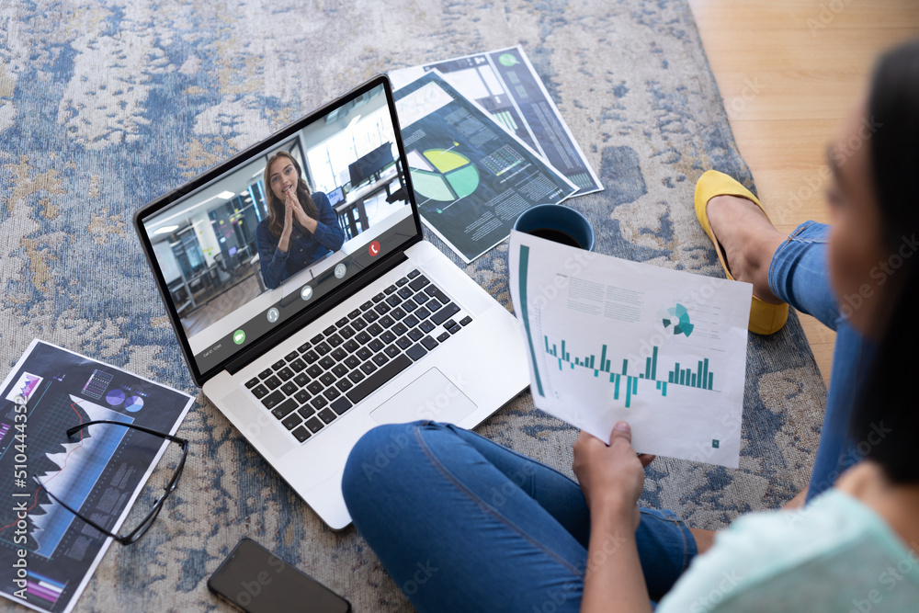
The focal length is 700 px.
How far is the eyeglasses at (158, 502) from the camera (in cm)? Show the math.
Endpoints: (66, 432), (167, 497)
Actual span: about 14.7 cm
Span in pixels = sqrt((167 - 66)^2 + (497 - 432)^2) = 120 px
Distance = focal length * actual span / span in pixels = 700 * 14.7 / 120 = 85.8 cm
